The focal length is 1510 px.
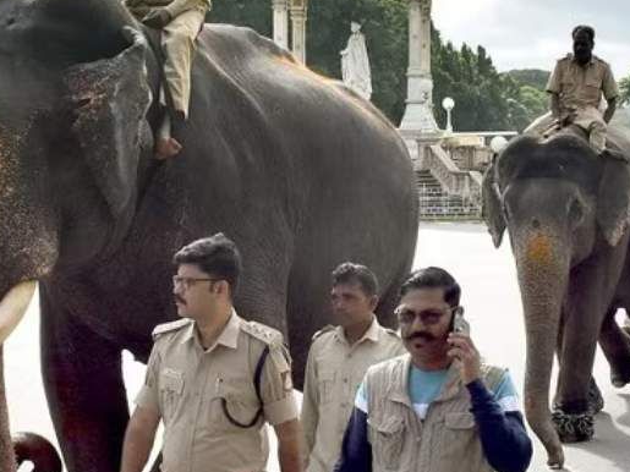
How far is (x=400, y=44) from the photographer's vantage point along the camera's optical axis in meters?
58.6

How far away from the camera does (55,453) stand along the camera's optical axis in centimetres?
510

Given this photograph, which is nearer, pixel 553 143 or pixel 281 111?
pixel 281 111

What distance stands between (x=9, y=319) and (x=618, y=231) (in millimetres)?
4804

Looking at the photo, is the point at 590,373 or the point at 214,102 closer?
the point at 214,102

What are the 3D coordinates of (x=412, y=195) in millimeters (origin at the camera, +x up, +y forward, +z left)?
(203, 7487, -484)

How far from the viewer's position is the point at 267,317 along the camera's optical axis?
5.35 metres

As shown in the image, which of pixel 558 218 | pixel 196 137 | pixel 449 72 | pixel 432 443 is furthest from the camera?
pixel 449 72

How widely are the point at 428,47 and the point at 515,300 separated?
25.8 meters

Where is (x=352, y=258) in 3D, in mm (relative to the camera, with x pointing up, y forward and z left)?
(-99, 6627, -166)

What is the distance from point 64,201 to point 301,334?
1820mm

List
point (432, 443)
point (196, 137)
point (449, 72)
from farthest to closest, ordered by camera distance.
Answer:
point (449, 72)
point (196, 137)
point (432, 443)

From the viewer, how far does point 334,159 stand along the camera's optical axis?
648 cm

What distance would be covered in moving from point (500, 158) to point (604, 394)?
233 centimetres

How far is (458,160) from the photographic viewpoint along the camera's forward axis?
3917cm

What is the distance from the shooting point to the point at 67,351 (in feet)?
18.4

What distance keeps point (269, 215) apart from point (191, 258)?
3.86 feet

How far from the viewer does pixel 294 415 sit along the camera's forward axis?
456 centimetres

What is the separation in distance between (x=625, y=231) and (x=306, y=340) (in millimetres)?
2844

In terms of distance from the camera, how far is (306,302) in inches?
247

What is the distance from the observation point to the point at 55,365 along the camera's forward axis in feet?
18.5

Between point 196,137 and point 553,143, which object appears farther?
point 553,143

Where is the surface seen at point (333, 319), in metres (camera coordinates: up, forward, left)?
(-0.35, 6.42, -0.08)
